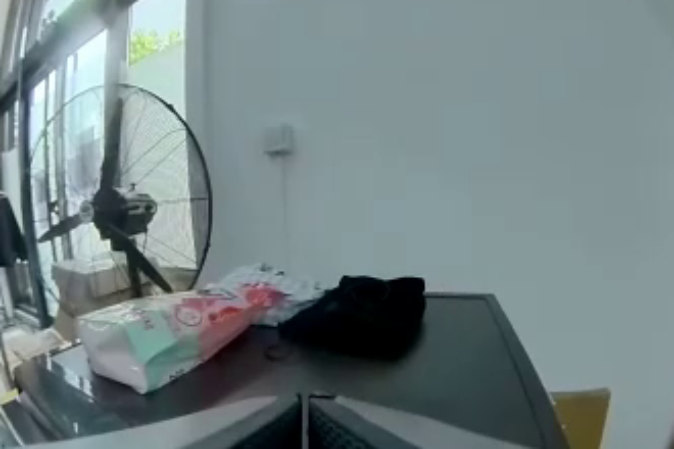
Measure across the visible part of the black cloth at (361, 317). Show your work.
Real size ≈ 18.8 cm
Edges: (293, 315), (422, 320)
Size in the image = √((422 - 293)² + (320 - 315)²) = 129 px
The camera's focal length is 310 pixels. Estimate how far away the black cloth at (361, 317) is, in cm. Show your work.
Depth = focal length · real size / size in the image = 310 · 18.8 / 129 = 45.2 cm
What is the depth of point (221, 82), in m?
0.99
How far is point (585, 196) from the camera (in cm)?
63.7
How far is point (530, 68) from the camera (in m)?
0.64
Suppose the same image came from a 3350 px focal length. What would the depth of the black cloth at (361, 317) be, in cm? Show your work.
Depth = focal length · real size / size in the image = 3350 · 18.8 / 129 = 488.2 cm
